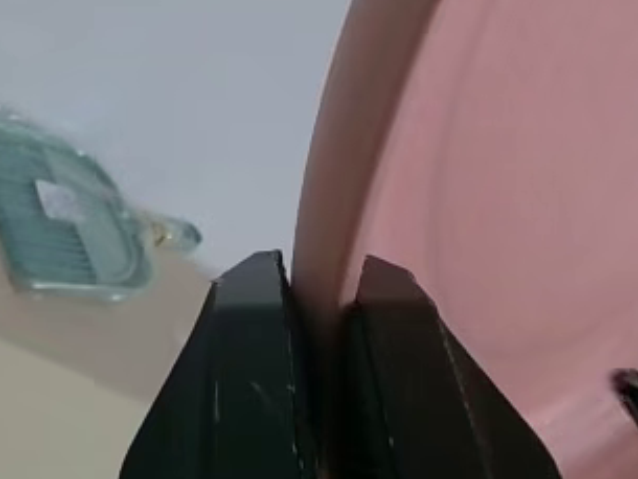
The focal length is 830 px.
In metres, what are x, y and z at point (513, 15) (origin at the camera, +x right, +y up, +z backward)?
(0.026, 0.030, -0.113)

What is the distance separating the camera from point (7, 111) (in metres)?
0.56

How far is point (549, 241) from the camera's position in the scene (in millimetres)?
152

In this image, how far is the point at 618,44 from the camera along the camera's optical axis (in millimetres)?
133

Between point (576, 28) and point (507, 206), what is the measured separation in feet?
0.09

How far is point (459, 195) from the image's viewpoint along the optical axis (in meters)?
0.12

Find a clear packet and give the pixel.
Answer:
(57, 233)

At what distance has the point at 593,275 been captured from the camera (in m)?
0.18

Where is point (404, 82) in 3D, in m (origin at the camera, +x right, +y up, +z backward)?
(0.007, 0.013, -0.071)

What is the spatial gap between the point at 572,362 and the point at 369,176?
0.412ft

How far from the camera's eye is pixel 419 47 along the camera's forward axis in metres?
0.07

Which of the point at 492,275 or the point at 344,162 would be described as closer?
the point at 344,162

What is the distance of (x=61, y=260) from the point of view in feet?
1.68

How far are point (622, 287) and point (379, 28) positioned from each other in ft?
0.44

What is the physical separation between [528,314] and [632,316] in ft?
0.15

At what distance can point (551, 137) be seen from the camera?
0.13 meters

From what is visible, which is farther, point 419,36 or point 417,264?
point 417,264

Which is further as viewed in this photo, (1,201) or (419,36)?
(1,201)
